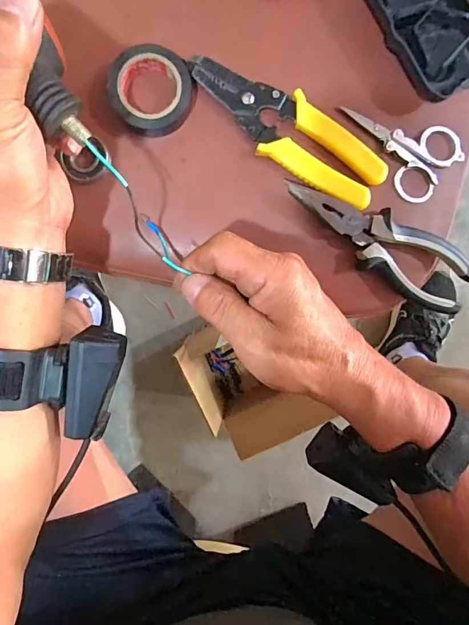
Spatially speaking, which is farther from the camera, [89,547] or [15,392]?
[89,547]

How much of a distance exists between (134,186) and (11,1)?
13.6 centimetres

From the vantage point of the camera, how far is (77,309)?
0.636 meters

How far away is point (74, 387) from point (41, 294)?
0.200ft

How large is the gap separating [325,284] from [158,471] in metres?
0.621

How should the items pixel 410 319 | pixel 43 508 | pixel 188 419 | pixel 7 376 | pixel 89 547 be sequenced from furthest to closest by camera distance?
pixel 188 419, pixel 410 319, pixel 89 547, pixel 43 508, pixel 7 376

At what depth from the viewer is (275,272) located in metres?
0.243

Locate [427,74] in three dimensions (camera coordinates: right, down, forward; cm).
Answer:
(13.8, -17.0, 30.6)

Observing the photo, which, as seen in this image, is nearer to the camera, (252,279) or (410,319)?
(252,279)

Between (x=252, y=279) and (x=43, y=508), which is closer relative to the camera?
(x=252, y=279)

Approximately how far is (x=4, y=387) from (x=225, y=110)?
0.237 m

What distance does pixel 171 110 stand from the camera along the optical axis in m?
0.298

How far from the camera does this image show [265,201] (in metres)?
0.321

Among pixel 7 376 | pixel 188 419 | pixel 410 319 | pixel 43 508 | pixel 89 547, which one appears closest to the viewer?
pixel 7 376

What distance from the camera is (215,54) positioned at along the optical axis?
1.014 ft

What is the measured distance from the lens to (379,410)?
258 millimetres

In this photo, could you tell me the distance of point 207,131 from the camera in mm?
314

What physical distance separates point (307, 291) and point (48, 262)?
5.96 inches

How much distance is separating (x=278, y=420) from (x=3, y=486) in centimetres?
47.5

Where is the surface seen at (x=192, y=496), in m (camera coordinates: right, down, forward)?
(-0.080, 0.353, 0.818)

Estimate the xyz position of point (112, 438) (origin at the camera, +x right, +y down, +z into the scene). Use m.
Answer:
(-0.227, 0.235, 0.793)

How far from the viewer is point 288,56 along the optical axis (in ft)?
1.019

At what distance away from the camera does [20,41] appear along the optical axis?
0.198 meters
